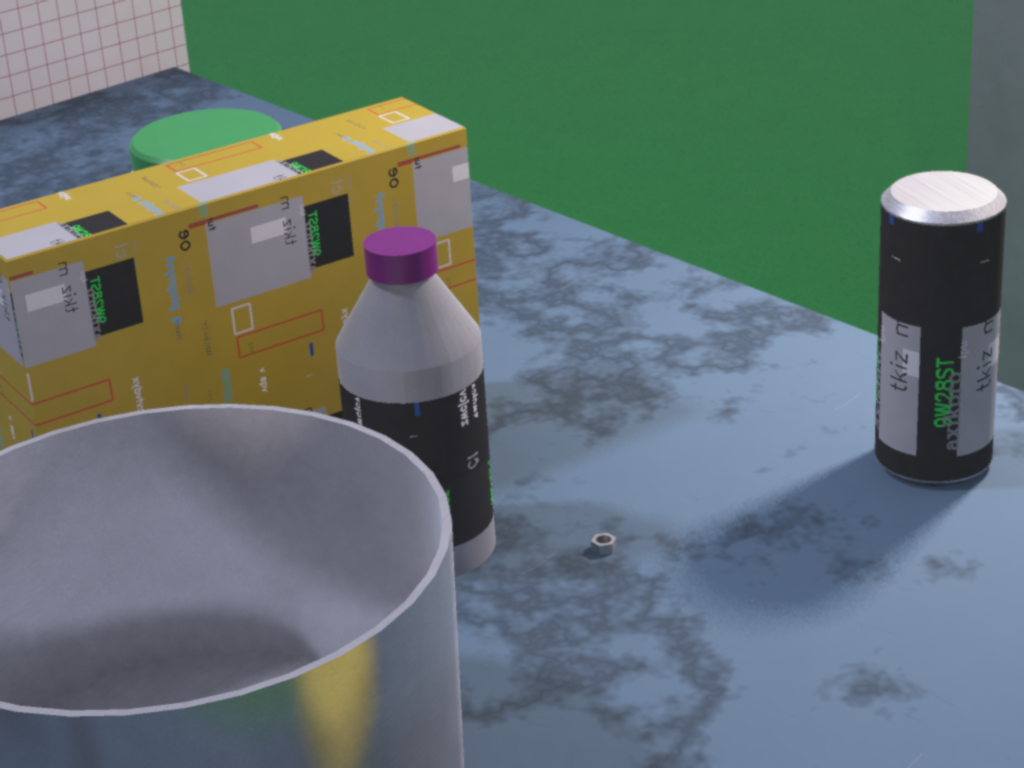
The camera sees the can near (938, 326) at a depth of 91.3 cm.
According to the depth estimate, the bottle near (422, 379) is 86.3 cm from the camera.
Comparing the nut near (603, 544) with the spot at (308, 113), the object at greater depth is the spot at (308, 113).
